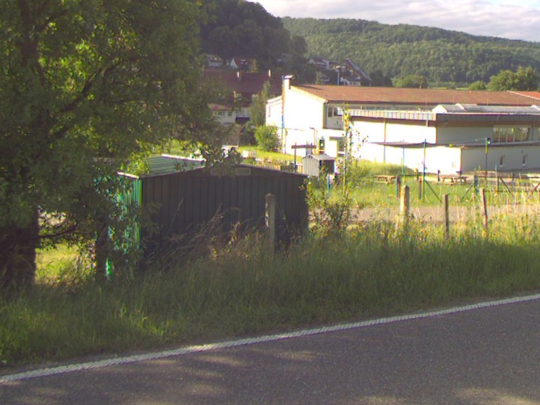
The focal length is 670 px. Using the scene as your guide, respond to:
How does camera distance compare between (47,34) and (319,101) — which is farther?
(319,101)

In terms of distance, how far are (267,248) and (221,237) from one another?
0.63 metres

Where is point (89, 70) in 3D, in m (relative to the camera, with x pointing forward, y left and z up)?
(7.77, 2.15, 1.51)

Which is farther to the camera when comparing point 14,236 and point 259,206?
point 259,206

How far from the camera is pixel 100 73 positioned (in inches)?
278

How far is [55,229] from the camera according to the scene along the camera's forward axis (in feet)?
23.6

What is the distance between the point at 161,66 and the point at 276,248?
2.90 m

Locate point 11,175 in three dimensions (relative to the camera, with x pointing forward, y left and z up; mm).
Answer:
(5491, 2140, 216)

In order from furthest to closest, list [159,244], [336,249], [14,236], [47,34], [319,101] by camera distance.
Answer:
[319,101]
[159,244]
[336,249]
[14,236]
[47,34]

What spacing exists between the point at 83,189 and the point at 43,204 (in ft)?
2.74

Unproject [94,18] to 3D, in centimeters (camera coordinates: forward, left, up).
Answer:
(680, 184, 184)

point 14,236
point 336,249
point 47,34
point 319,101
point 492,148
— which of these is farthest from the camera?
point 319,101

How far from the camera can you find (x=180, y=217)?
880 cm

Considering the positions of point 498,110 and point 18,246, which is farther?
point 498,110

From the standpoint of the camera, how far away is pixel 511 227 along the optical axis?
381 inches

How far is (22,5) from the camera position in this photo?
6620 mm

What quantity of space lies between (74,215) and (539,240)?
5.31 meters

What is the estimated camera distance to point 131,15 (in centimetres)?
661

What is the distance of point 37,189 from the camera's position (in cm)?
659

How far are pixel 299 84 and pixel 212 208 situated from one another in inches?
2722

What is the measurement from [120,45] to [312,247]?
3204mm

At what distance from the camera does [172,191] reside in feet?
28.4

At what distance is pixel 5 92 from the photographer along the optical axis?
580cm
